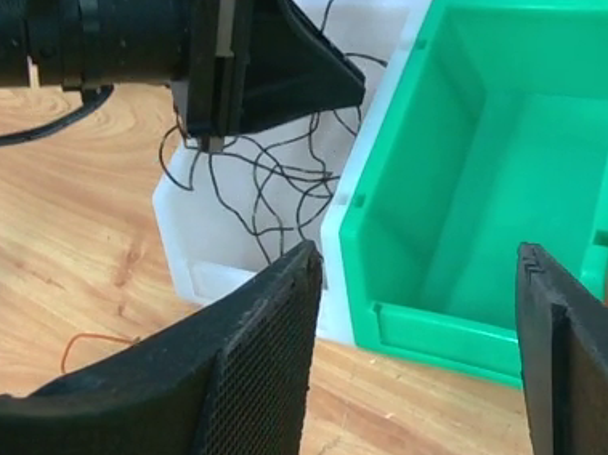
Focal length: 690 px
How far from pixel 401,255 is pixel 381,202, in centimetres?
The distance is about 3.5 cm.
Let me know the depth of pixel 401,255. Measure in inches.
Close to 13.5 in.
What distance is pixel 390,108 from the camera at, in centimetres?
Maybe 33.2 cm.
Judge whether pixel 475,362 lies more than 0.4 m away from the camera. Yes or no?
No
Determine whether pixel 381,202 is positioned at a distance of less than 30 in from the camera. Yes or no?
Yes
